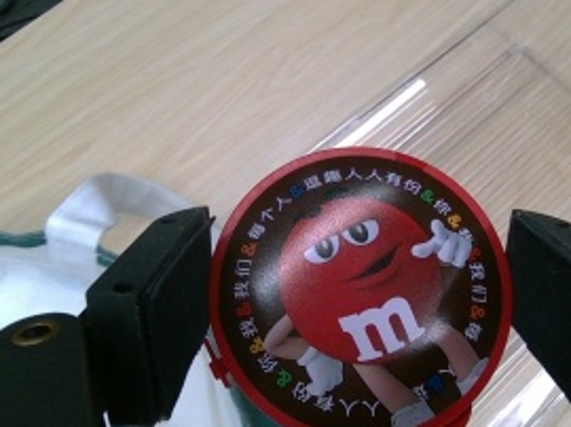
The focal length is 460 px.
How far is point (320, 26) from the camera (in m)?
0.341
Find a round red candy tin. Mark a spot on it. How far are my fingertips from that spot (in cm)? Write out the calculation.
Where the fingertips would meet: at (369, 271), depth ~ 11.4 cm
Round red candy tin: at (358, 284), depth ~ 8.6 cm
Ahead = object depth - fingertip depth = 8.6 - 11.4 = -2.8 cm
Right of the fingertips ~ -0.4 cm
Down from the fingertips ~ 0.1 cm
Distance = sqrt(ahead**2 + right**2 + down**2) = sqrt((-2.8)**2 + (-0.4)**2 + 0.1**2) = 2.8 cm
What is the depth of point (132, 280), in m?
0.071
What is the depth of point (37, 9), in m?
1.155
